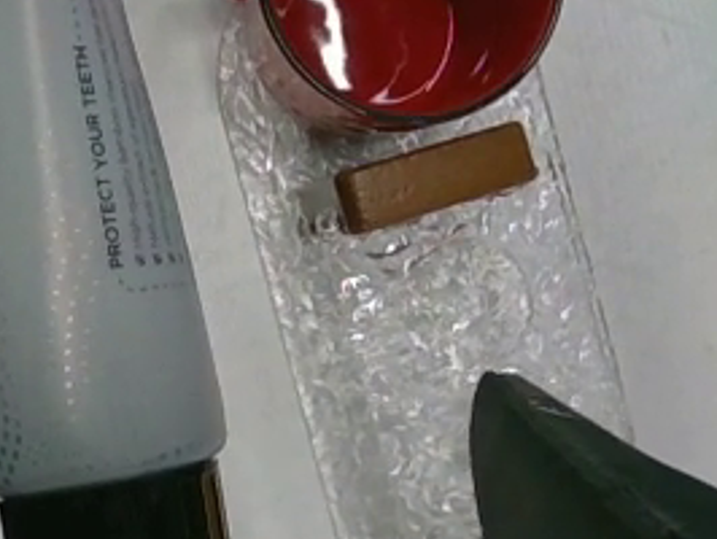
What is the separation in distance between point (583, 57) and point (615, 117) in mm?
25

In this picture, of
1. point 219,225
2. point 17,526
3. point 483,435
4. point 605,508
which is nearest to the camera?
point 605,508

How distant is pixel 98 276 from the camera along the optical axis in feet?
0.386

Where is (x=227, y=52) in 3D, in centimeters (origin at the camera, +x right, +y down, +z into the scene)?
(-4.8, -7.8, 38.1)

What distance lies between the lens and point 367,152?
1.278ft

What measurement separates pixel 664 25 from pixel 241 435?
0.221 m

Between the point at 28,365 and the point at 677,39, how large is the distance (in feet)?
1.150

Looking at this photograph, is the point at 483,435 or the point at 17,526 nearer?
the point at 17,526

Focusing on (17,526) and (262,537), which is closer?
(17,526)

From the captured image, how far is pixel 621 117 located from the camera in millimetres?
411

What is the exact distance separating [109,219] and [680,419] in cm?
34.0

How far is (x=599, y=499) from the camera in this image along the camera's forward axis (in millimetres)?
100

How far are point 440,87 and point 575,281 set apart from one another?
92 millimetres

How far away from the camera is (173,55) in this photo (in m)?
0.379

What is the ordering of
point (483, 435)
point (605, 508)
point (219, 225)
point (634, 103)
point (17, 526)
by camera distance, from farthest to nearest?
point (634, 103) → point (219, 225) → point (483, 435) → point (17, 526) → point (605, 508)

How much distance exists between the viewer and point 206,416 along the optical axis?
0.410 feet

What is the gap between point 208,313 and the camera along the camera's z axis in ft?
1.259

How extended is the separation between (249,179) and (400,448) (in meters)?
0.113

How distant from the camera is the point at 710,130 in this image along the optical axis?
16.44 inches

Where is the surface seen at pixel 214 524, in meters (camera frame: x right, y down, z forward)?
(-0.017, 0.030, 0.125)

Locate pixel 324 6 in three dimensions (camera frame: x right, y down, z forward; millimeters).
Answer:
(-13, -93, 376)

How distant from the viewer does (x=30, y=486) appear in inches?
4.61
